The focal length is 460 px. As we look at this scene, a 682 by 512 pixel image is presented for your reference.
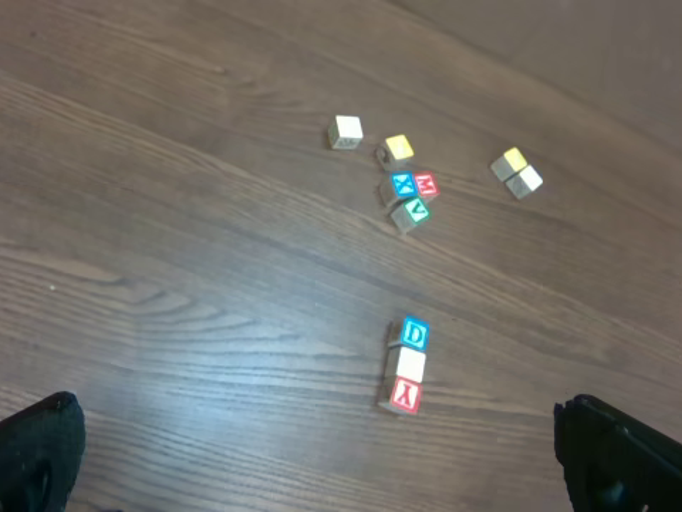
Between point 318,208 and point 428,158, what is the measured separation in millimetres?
185

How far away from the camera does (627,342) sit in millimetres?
655

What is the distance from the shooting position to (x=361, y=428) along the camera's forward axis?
471mm

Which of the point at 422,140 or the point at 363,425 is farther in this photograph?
the point at 422,140

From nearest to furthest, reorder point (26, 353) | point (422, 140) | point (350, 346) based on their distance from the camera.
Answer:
point (26, 353) < point (350, 346) < point (422, 140)

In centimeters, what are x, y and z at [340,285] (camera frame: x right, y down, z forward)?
(-0.2, 3.2, 51.4)

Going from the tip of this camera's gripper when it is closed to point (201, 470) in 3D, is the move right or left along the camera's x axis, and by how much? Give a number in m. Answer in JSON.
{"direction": "left", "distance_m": 0.119}

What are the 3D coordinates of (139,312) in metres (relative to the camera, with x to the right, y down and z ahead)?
(-0.190, 0.053, 0.424)

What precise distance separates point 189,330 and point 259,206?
0.506 feet

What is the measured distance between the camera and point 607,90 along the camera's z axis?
79.9cm

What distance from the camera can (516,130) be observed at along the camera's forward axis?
0.713 meters

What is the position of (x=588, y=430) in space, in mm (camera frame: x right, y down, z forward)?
(46, 32, 87)

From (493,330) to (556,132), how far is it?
36.7 centimetres

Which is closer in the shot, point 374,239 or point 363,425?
point 363,425

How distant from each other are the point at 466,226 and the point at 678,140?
0.532 metres

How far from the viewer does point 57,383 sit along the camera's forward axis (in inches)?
14.99

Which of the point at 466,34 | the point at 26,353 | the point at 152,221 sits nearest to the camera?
the point at 26,353

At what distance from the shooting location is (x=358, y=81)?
0.624 metres

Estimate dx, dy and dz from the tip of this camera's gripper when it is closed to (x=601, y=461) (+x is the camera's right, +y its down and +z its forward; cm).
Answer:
(5.2, 0.3, -1.1)

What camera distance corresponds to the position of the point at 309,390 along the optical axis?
0.463 metres

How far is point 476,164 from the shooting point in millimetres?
656

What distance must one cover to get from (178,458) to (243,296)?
0.526 ft

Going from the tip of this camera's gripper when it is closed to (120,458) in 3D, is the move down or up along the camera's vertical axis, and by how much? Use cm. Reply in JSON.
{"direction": "down", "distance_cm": 13.9}

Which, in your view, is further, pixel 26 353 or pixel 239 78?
pixel 239 78

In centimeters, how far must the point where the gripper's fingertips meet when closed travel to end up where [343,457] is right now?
39.6

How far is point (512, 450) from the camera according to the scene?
0.530 meters

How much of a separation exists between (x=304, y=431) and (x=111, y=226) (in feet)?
0.903
